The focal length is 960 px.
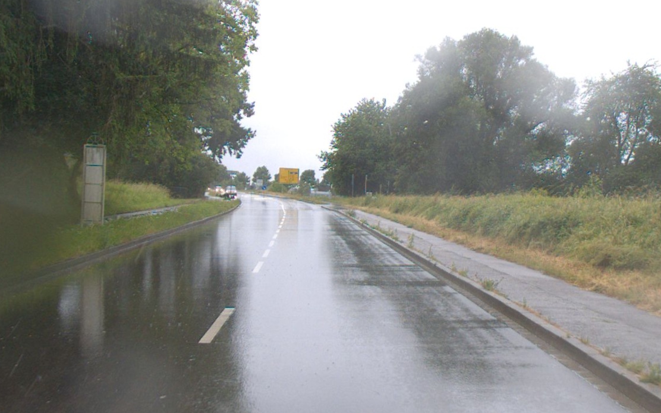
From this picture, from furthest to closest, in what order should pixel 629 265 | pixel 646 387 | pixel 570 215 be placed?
pixel 570 215 → pixel 629 265 → pixel 646 387

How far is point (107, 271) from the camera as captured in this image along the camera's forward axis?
22986 millimetres

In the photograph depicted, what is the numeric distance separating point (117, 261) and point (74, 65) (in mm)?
8302

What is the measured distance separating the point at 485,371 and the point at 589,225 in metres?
13.3

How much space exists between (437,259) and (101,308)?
409 inches

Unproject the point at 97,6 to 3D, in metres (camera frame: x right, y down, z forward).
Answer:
(-6.23, -5.11, 25.90)

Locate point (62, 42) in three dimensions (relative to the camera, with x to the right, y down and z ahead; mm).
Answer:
(-7655, -4457, 27636)

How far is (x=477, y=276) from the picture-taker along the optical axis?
56.7ft

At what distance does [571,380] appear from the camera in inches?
313

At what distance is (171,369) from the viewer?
831 centimetres

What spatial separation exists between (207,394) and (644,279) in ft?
33.5

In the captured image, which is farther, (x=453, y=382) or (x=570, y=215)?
(x=570, y=215)

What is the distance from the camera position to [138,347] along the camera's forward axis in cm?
958

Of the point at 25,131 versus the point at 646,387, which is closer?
the point at 646,387

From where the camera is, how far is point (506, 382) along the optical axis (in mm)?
7866

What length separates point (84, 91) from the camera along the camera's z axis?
27724 millimetres

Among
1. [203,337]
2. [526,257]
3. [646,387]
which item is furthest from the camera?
[526,257]

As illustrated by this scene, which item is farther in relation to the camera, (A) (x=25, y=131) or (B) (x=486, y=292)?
(A) (x=25, y=131)

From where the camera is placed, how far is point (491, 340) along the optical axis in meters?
10.4

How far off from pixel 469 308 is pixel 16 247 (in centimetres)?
902

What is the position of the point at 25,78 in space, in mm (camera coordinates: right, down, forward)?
(-8077, -3253, 25774)

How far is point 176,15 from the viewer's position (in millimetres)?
28485

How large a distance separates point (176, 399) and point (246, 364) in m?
1.51
